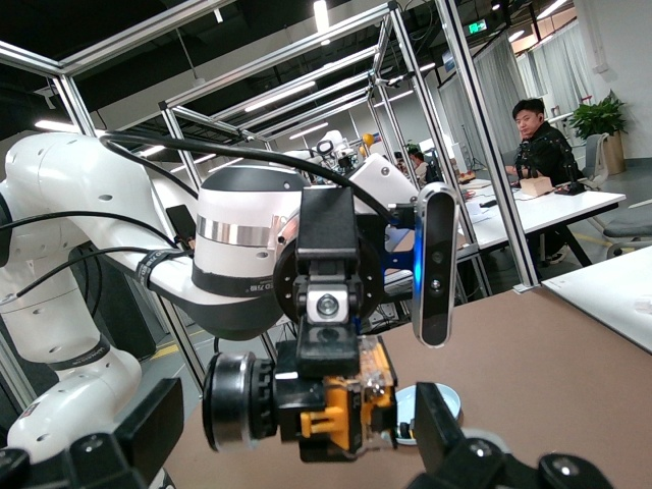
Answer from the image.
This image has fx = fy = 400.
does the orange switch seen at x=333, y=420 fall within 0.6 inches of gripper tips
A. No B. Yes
A
